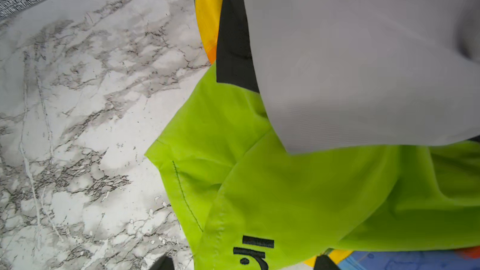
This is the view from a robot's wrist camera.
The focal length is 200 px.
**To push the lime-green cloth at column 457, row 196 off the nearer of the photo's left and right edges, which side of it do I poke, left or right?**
Left.

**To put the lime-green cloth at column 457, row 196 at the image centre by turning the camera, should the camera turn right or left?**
Right.

